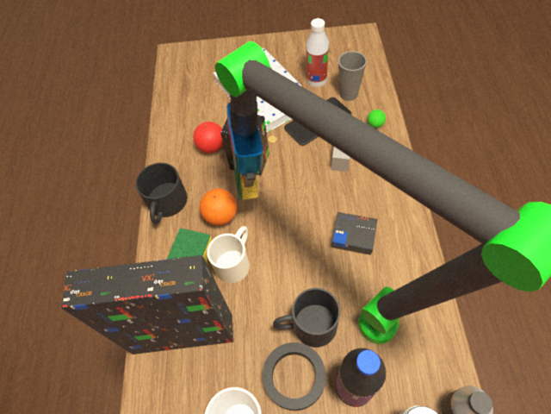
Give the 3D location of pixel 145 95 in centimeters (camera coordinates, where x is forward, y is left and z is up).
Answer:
(212.9, 63.1, 53.9)

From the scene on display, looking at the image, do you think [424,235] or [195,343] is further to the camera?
[424,235]

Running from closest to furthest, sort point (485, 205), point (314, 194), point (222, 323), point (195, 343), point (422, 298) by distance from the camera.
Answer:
point (485, 205)
point (422, 298)
point (222, 323)
point (195, 343)
point (314, 194)

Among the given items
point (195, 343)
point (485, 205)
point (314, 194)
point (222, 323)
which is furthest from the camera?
point (314, 194)

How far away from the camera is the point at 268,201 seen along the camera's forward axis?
966 millimetres

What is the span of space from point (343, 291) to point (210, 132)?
17.86 inches

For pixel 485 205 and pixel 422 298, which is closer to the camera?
pixel 485 205

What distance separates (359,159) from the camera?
1.533ft

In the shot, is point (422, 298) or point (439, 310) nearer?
point (422, 298)

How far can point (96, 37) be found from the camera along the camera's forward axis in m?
2.38

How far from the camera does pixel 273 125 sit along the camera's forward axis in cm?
106.3

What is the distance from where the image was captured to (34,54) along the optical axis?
233.5 centimetres

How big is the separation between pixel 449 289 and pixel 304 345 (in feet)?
1.19

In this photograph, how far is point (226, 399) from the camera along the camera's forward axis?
0.73m

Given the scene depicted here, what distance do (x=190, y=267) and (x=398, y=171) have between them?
308 millimetres

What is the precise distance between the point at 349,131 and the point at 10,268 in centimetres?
167.9

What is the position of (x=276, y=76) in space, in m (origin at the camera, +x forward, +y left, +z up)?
(0.548, -0.002, 0.162)

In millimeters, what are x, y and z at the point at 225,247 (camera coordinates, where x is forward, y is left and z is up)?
(887, 101, -82)

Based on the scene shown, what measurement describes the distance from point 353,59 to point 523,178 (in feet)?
3.59

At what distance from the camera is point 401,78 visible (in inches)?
81.87

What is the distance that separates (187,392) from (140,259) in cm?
28.6

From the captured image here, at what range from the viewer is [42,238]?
5.766ft

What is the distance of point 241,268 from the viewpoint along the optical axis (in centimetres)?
84.0
